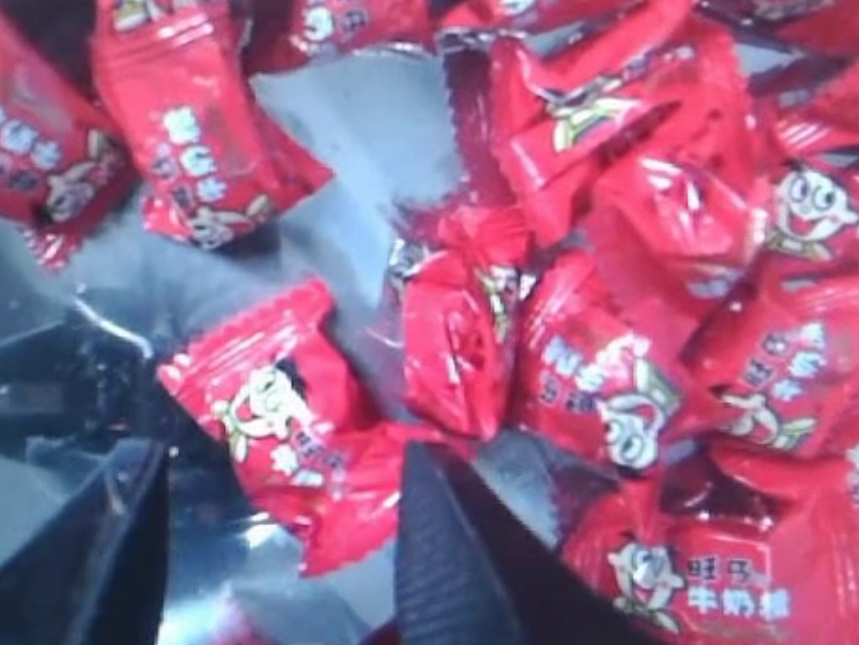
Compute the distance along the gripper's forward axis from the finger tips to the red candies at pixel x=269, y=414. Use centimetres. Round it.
2 cm
